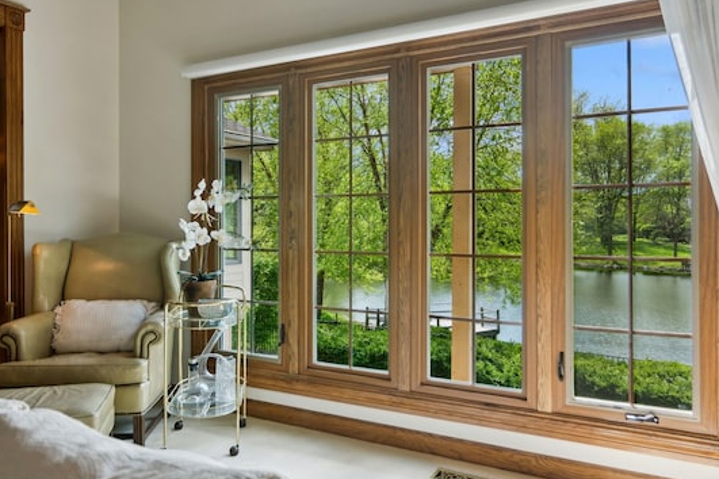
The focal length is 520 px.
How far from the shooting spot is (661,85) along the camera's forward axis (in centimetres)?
240

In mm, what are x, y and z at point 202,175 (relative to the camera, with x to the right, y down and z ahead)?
(-1072, -440, 3557)

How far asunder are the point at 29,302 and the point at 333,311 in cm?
208

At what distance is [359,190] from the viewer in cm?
314

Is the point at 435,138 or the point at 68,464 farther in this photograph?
the point at 435,138

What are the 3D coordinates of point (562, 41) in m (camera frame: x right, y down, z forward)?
(0.99, -0.97, 2.53)

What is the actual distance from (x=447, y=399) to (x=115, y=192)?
2.89 meters

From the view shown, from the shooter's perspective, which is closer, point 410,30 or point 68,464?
point 68,464

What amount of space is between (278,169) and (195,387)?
4.61 ft

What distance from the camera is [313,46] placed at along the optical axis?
3050 mm

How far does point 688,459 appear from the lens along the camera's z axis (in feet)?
7.54

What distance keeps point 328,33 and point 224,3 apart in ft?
2.88

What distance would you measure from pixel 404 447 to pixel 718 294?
172cm

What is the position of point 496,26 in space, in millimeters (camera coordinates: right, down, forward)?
(697, -1088, 2638)

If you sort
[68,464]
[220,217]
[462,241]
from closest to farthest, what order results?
1. [68,464]
2. [462,241]
3. [220,217]

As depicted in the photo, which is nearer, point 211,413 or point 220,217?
point 211,413

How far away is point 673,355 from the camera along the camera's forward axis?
2.40 meters

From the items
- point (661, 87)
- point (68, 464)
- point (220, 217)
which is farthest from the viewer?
point (220, 217)

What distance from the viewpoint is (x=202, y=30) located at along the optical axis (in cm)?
357

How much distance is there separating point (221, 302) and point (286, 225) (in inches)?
27.5

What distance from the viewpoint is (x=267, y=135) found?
3435 mm

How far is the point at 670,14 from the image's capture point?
2.15 m

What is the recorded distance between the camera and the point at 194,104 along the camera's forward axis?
3.59 metres
